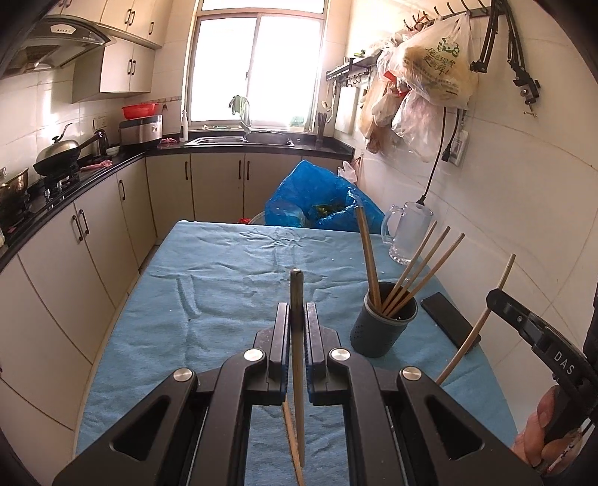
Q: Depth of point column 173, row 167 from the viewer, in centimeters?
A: The depth is 131.9 cm.
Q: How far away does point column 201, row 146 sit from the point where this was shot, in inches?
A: 50.6 in, roughly.
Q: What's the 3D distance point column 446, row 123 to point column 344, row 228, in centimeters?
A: 51.4 cm
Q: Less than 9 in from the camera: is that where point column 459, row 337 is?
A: nope
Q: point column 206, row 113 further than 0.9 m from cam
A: yep
